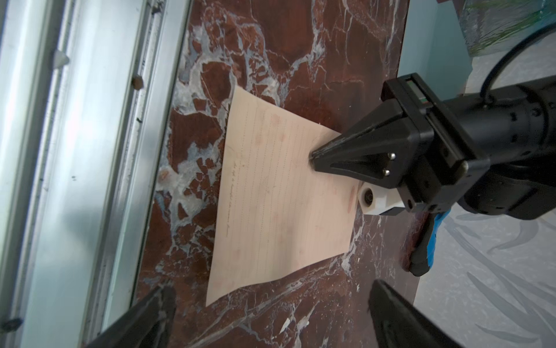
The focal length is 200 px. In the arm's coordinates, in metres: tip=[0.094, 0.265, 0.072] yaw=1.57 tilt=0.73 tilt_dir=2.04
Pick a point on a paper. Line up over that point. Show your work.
Paper: at (286, 216)
Where the gripper would land: (218, 236)
Gap right in the picture: about 0.069 m
Gap up in the picture: about -0.001 m
Picture right, in the arm's axes = (cos(yaw), sin(yaw)) = (cos(1.57), sin(1.57)) = (0.001, 1.000)
Picture up, in the arm's axes = (-sin(yaw), cos(yaw)) = (-1.000, 0.001)
Move = gap right * picture right + gap up * picture up = 0.069 * (0.001, 1.000) + (-0.001) * (-1.000, 0.001) = (0.001, 0.069) m
Goal = tip + move = (0.094, 0.265) + (0.001, 0.069) = (0.095, 0.334) m
Length of the move = sqrt(0.001^2 + 0.069^2) = 0.069 m
Lined up to begin with (within 0.02 m)? 0.069 >= 0.02, so no
